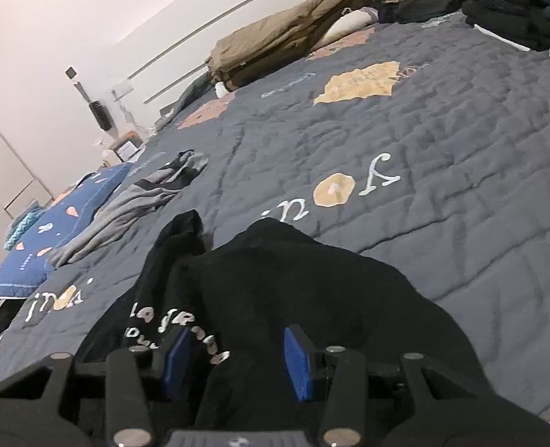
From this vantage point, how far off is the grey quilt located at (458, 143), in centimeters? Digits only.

38.8

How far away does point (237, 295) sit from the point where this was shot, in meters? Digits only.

0.336

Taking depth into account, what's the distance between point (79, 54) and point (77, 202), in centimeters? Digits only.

110.2

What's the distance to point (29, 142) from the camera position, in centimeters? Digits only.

198.4

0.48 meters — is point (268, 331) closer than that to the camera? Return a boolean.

true

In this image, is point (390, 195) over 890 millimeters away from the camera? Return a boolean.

false

